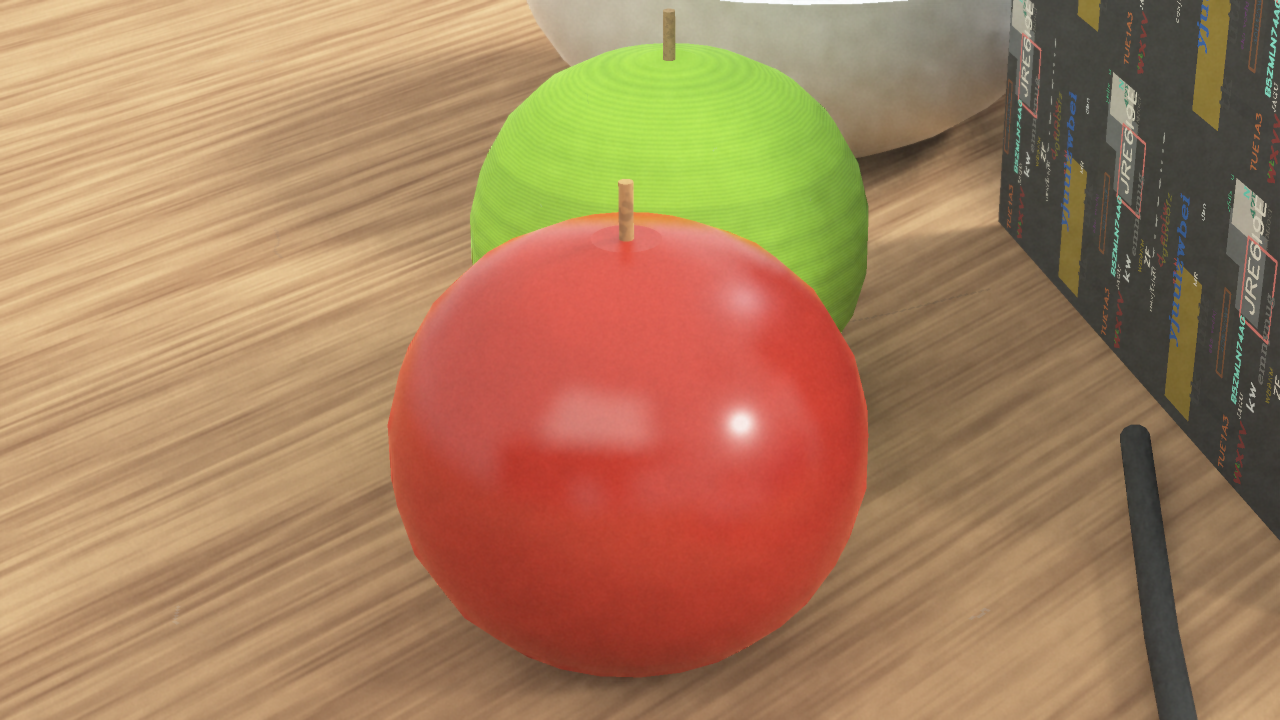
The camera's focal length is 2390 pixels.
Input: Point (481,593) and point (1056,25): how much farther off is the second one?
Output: roughly 15.6 centimeters
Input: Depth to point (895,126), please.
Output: roughly 61.3 centimeters
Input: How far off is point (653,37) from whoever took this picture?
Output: roughly 59.3 centimeters
